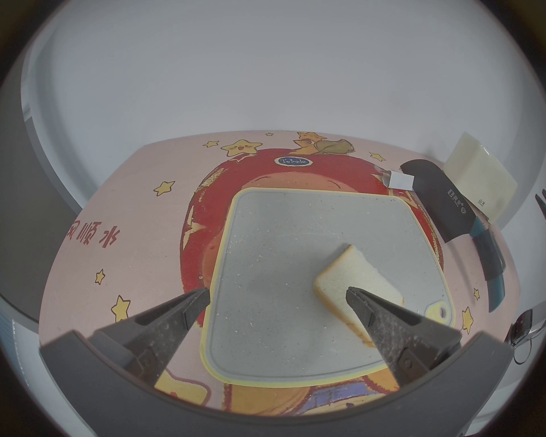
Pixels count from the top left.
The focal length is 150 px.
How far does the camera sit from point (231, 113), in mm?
roughly 324 millimeters

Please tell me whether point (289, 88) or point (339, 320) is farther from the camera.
point (289, 88)

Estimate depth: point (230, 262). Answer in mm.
roughly 131 millimeters

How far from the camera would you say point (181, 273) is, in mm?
roughly 123 millimeters

